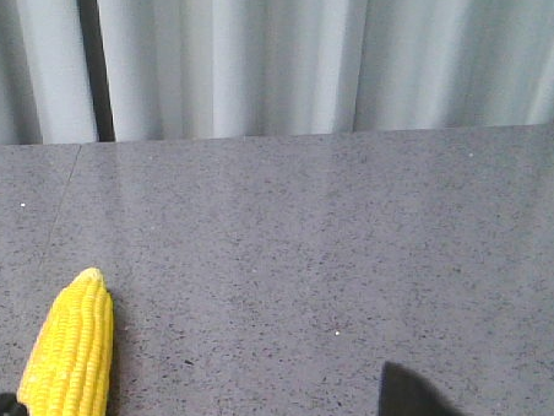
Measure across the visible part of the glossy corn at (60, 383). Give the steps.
True span: about 4.7 cm
Edge pixels: (23, 379), (107, 389)
Span in pixels = sqrt((107 - 23)^2 + (389 - 379)^2) = 85 px
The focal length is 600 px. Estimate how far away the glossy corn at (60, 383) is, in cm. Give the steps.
Depth = focal length * true span / span in pixels = 600 * 4.7 / 85 = 33.2 cm
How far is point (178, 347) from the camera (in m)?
0.42
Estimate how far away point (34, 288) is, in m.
0.48
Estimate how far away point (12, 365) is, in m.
0.41
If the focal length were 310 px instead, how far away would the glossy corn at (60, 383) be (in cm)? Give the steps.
Depth = focal length * true span / span in pixels = 310 * 4.7 / 85 = 17.1 cm
